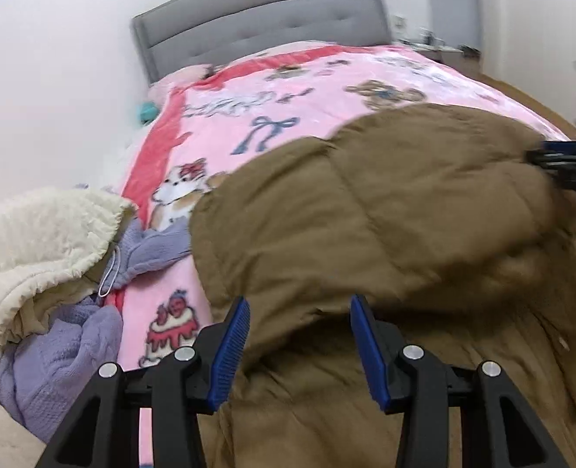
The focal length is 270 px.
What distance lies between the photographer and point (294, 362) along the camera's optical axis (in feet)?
0.611

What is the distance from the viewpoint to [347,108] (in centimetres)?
60.7

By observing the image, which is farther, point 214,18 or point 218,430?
point 214,18

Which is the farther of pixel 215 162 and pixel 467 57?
pixel 467 57

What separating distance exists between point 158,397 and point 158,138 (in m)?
0.883

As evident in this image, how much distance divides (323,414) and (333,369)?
38mm

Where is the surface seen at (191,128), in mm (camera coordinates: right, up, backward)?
(-301, 326, -754)

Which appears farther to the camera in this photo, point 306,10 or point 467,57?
point 467,57

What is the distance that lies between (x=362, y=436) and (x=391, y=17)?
2210 millimetres

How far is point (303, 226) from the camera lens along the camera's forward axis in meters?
0.210

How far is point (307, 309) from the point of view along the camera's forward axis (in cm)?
18.1

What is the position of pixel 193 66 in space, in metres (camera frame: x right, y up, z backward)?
(-0.544, 0.934, -1.228)

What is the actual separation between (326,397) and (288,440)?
49 millimetres

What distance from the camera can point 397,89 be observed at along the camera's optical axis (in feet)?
2.117

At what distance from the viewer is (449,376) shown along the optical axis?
63 millimetres

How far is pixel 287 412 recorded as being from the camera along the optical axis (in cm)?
16.6

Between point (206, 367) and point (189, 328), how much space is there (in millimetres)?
254

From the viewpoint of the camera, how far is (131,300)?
0.341 meters

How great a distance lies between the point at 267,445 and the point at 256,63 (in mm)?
1357

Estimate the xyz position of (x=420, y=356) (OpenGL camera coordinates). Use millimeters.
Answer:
(39, -37, -67)

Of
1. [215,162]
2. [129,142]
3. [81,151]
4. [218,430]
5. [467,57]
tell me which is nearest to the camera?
[218,430]

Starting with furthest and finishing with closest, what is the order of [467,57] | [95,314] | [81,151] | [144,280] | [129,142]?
[467,57] → [129,142] → [81,151] → [144,280] → [95,314]

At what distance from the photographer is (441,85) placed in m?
0.653
